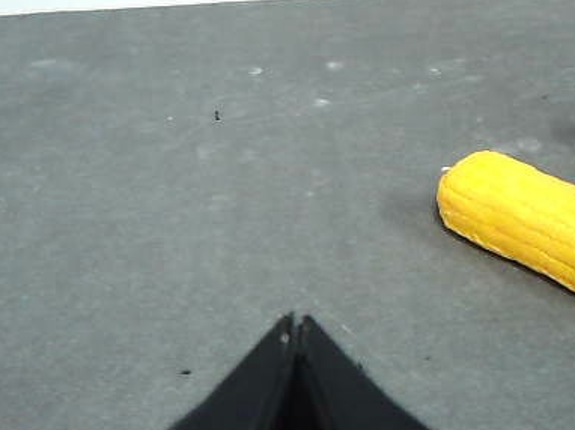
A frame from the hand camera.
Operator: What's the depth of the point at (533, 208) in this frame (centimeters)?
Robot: 31.2cm.
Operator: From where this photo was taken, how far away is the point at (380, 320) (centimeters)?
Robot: 30.3cm.
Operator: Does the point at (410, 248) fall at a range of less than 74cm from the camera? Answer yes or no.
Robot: Yes.
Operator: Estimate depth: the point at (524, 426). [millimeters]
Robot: 253mm.
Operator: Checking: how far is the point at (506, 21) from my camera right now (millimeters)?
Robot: 613mm.
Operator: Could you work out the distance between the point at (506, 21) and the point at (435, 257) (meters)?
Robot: 0.360m.
